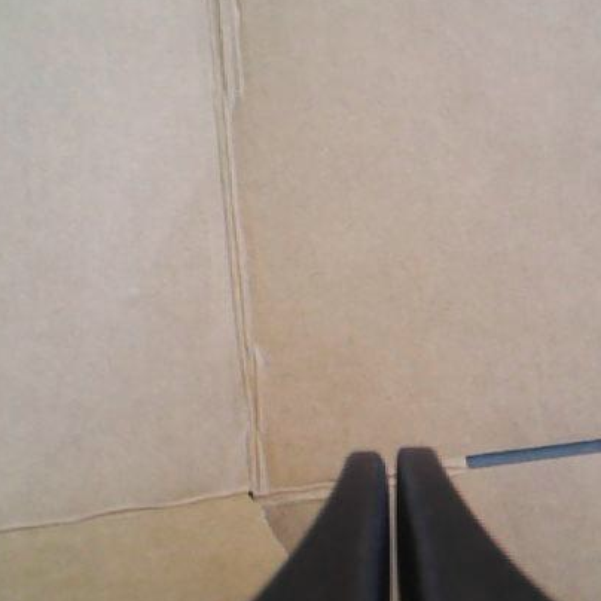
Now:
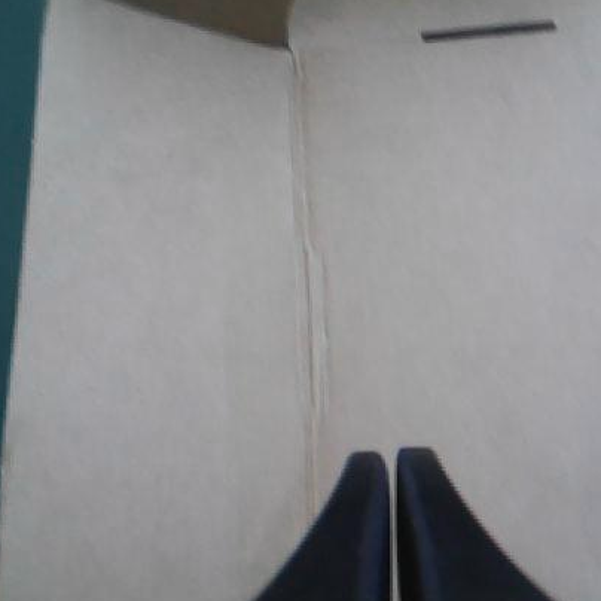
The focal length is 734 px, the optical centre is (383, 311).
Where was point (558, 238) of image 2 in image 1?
out of view
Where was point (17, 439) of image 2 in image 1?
out of view
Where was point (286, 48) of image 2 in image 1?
out of view
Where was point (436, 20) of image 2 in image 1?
out of view
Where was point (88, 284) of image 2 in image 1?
out of view
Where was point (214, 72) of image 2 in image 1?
out of view
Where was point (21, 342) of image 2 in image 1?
out of view
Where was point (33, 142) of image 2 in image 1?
out of view
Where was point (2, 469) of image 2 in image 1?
out of view
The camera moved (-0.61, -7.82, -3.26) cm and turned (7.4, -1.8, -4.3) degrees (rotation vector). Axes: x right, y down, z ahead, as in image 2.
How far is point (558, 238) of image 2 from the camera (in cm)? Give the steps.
Match in image 1: out of view, so can't triangulate
Estimated depth ≈ 28.8 cm
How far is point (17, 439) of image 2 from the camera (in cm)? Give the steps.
Match in image 1: out of view, so can't triangulate
Estimated depth ≈ 26.5 cm
